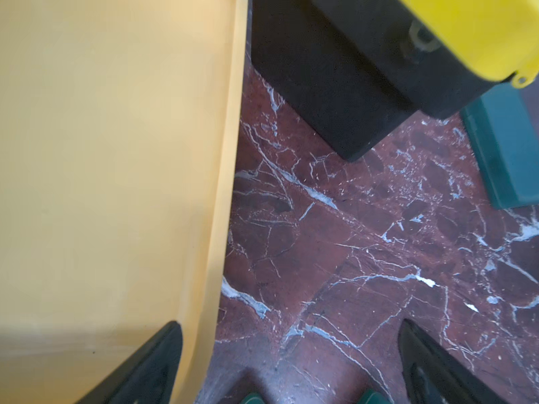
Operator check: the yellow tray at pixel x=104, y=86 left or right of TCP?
left
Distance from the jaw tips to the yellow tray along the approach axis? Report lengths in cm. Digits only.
14.2
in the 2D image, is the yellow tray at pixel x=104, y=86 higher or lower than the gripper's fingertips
higher
